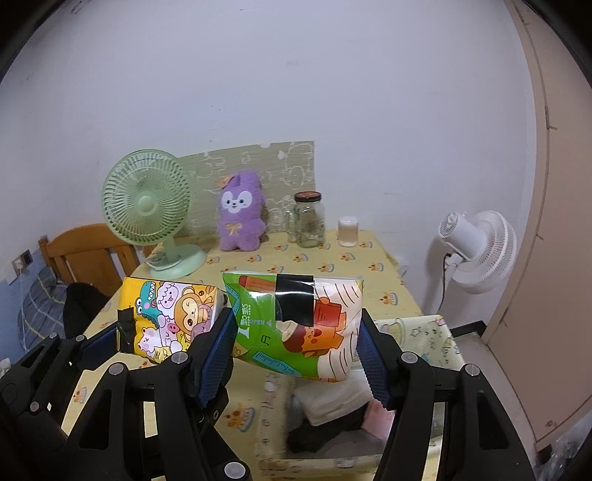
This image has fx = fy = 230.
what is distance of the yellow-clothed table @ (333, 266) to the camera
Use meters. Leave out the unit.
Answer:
0.528
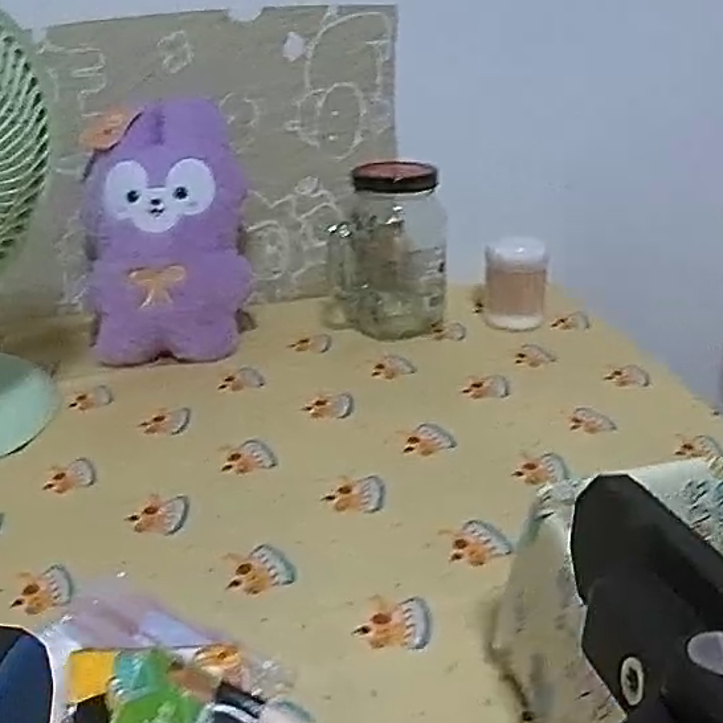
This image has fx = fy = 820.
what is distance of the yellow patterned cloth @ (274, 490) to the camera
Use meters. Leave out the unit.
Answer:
0.497
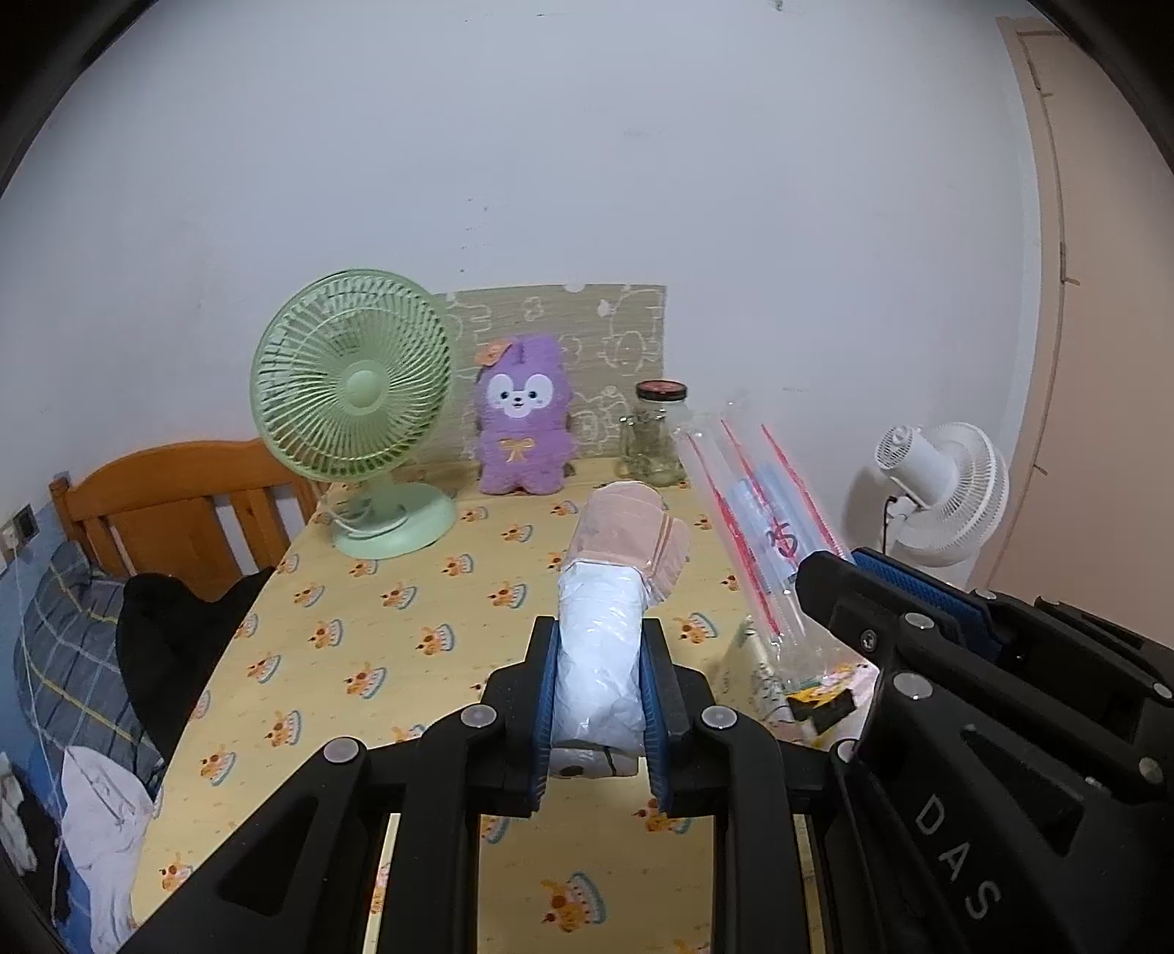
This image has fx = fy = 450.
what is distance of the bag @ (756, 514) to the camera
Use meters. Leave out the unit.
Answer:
0.141
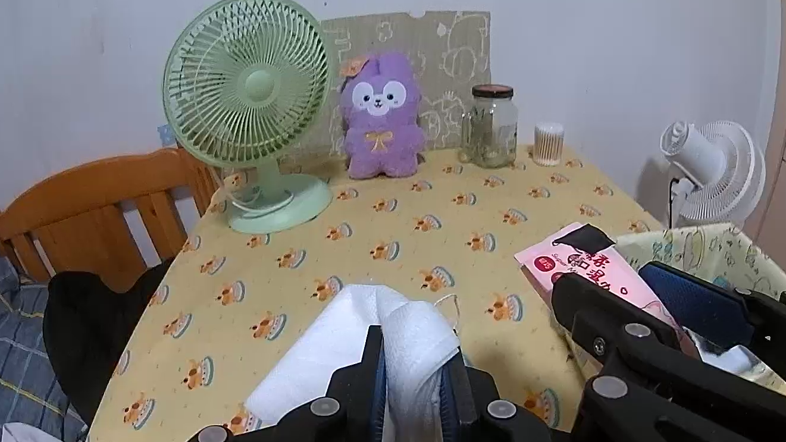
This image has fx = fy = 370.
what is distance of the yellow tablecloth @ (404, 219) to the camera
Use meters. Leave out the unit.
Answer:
0.502
